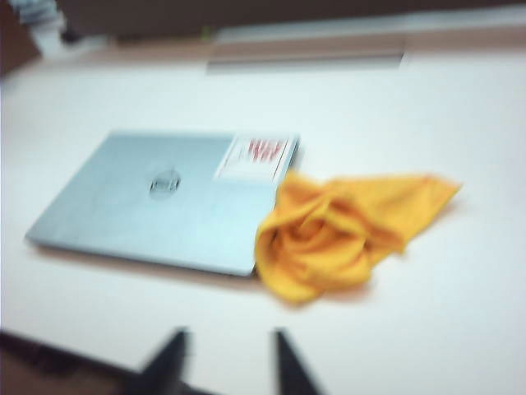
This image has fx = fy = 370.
### if the hand moves 0.1 metres straight ahead, does it still fall short of the laptop near <183, 201>
Answer yes or no.
yes

### if the hand moves 0.21 metres straight ahead, does it still fall short of the white sticker near <252, 158>
Answer yes or no.
yes

### Would you say the laptop near <183, 201> is left or right of the gripper?
left

